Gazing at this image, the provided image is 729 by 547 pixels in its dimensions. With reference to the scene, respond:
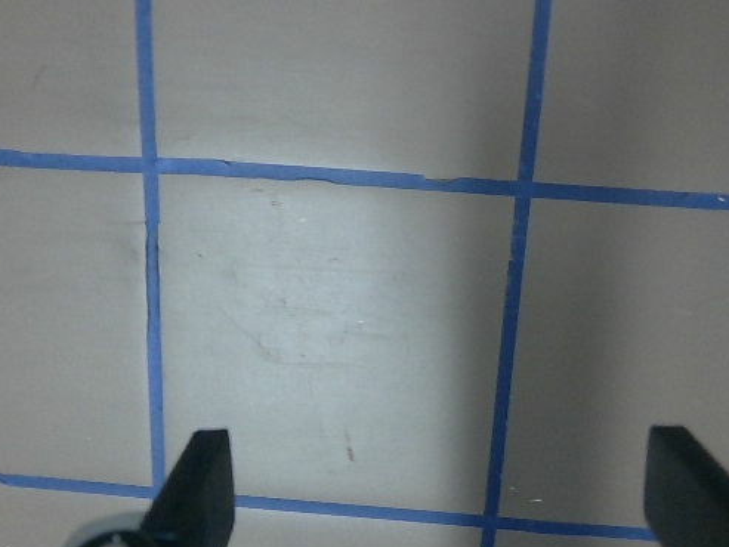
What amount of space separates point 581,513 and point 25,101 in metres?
0.462

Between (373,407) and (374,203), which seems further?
(373,407)

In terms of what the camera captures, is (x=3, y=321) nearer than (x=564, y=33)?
No

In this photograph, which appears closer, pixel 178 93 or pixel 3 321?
pixel 178 93

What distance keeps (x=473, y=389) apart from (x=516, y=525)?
0.356ft

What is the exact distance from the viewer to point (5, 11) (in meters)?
0.432

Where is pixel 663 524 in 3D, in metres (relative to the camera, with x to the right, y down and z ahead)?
(0.058, 0.048, 0.131)

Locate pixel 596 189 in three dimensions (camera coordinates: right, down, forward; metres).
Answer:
(0.145, -0.052, 0.427)

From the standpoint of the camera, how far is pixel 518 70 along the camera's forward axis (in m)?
0.414

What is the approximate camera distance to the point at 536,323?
45.1 centimetres

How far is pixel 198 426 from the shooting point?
49.0 cm

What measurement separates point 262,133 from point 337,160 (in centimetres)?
5.0

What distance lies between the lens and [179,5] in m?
0.423

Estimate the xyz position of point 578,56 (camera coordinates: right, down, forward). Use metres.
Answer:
(0.129, -0.130, 0.410)

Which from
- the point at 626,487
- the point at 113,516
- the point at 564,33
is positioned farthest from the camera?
the point at 113,516

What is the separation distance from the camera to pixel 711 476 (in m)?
0.117

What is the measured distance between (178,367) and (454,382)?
0.621ft

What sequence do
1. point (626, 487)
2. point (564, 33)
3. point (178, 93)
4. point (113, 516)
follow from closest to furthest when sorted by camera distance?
point (564, 33), point (178, 93), point (626, 487), point (113, 516)

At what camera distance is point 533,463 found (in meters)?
0.475

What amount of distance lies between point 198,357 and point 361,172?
16.9 cm

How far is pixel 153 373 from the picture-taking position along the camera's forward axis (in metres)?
0.483

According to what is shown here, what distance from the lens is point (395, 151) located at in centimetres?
43.2

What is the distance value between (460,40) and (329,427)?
26.9cm
